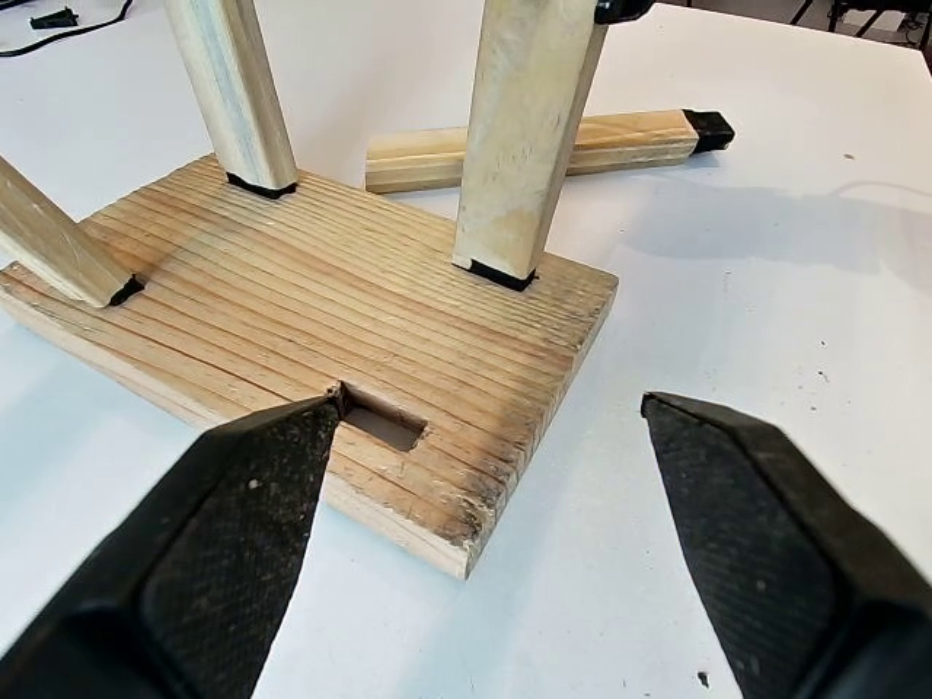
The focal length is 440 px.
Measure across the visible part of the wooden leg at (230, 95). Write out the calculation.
Physical span ≈ 3.4 cm
Edges: (200, 103), (273, 84)
Span in the image = √((273 - 200)² + (103 - 84)²) = 75 px
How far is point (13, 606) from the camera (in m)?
0.126
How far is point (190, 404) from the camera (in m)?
0.152
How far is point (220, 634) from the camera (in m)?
0.058
